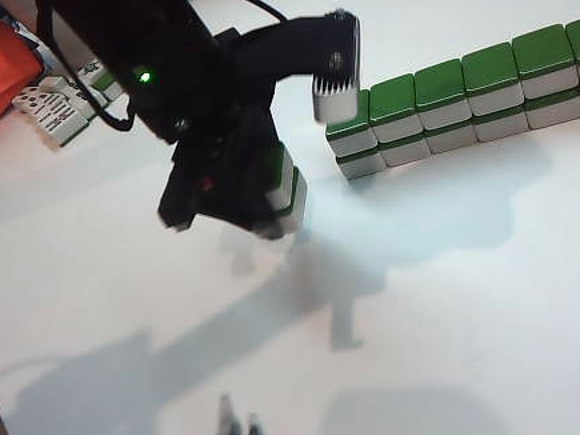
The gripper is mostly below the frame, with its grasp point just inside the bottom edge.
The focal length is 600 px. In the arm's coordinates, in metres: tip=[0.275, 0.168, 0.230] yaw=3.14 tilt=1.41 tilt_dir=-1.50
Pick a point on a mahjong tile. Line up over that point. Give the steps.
Mahjong tile: pixel (287, 190)
Going straight down, the gripper lands: below the picture
Gap right in the picture ≈ -0.066 m
Gap up in the picture ≈ 0.228 m
Picture right, in the arm's axes = (cos(yaw), sin(yaw)) = (cos(3.14), sin(3.14)) = (-1.000, 0.002)
Picture up, in the arm's axes = (-sin(yaw), cos(yaw)) = (-0.002, -1.000)
Move = gap right × picture right + gap up × picture up = -0.066 × (-1.000, 0.002) + 0.228 × (-0.002, -1.000) = (0.066, -0.228) m
Target = tip + move = (0.275, 0.168) + (0.066, -0.228) = (0.341, -0.060) m
Length of the move = √(0.066² + (-0.228)²) = 0.237 m
Lined up before moving (within 0.02 m)? 0.237 ≥ 0.02, so no
